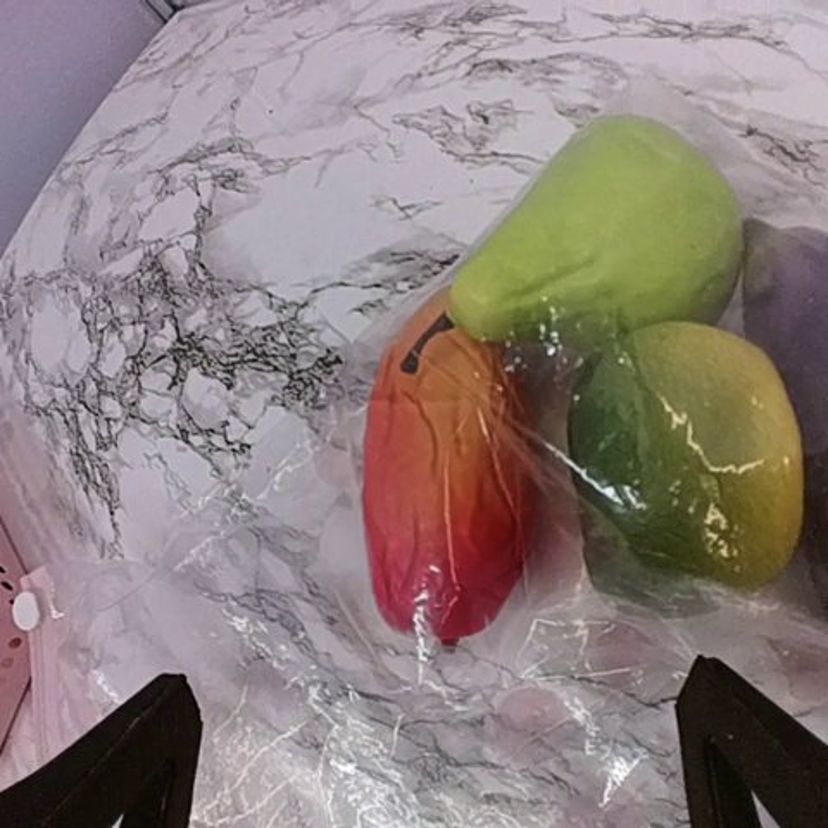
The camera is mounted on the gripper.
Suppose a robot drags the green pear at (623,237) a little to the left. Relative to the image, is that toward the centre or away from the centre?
toward the centre
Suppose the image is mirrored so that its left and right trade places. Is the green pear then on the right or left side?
left
